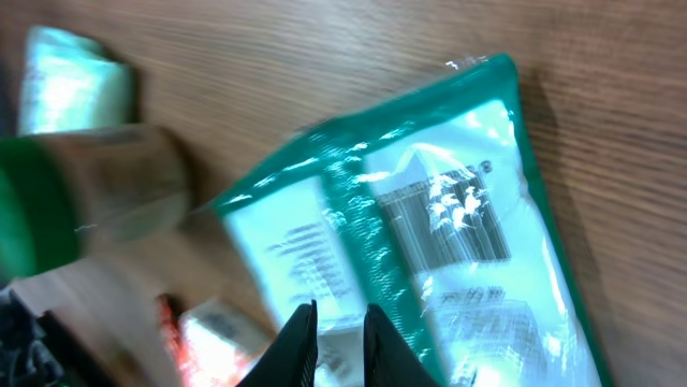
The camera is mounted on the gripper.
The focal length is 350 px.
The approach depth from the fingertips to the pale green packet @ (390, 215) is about three centimetres.
